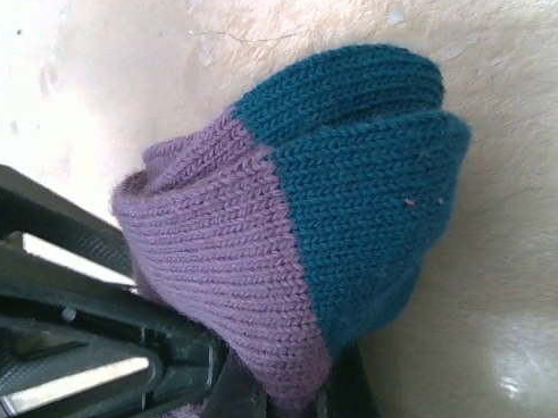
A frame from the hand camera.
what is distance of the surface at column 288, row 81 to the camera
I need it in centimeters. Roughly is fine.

6 centimeters.

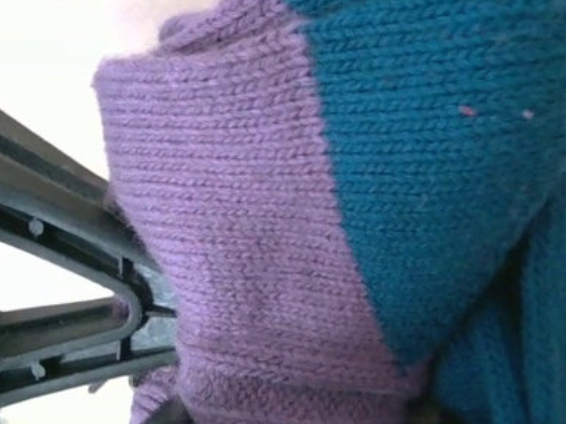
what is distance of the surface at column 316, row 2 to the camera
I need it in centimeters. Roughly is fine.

6 centimeters.

